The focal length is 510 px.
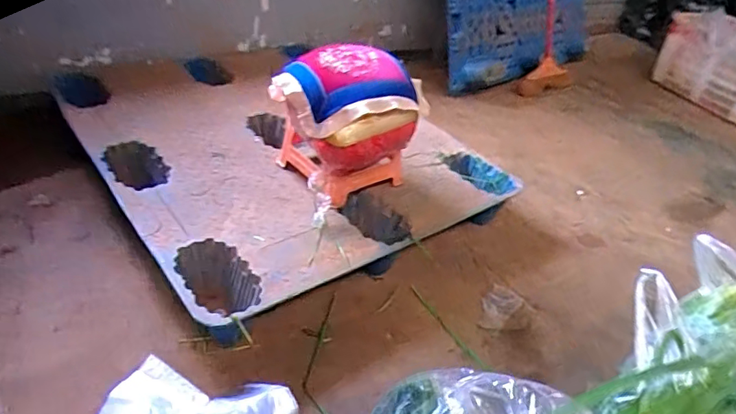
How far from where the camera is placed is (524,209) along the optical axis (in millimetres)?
1633

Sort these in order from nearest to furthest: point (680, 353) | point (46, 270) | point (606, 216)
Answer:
point (680, 353) → point (46, 270) → point (606, 216)

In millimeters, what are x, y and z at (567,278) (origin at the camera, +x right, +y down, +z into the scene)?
(538, 193, 1373)

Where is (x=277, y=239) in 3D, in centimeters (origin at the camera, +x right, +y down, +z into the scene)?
(-20.4, 7.4, 115.0)

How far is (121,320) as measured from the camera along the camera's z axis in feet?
3.621

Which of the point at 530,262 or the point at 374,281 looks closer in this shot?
the point at 374,281

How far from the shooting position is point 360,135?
43.80 inches

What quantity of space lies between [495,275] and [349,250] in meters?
0.411

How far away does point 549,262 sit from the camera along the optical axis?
4.582 ft

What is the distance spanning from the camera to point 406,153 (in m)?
1.514

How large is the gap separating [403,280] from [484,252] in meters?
0.309

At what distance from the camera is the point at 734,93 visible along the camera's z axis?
2233 millimetres

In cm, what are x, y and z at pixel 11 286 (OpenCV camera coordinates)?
(-78.7, 17.7, 112.4)

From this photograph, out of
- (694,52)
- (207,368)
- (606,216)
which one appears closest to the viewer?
(207,368)

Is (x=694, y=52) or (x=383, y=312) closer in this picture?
(x=383, y=312)

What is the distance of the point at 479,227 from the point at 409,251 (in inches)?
11.22

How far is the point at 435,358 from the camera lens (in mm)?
1095

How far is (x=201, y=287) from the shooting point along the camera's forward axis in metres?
1.159

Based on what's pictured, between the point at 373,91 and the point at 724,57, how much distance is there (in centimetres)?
195.1

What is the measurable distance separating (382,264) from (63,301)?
0.731 meters

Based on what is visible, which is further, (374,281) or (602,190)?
(602,190)

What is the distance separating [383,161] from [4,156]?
1053 mm

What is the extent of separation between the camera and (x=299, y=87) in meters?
1.104
